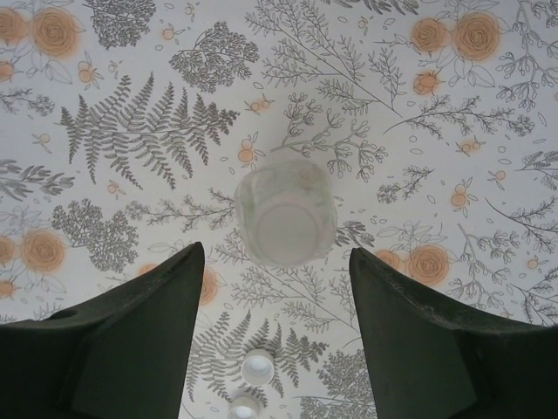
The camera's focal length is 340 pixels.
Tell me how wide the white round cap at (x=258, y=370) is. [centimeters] Somewhere near 3.1 cm.
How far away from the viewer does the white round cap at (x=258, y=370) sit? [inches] The depth is 12.8 in.
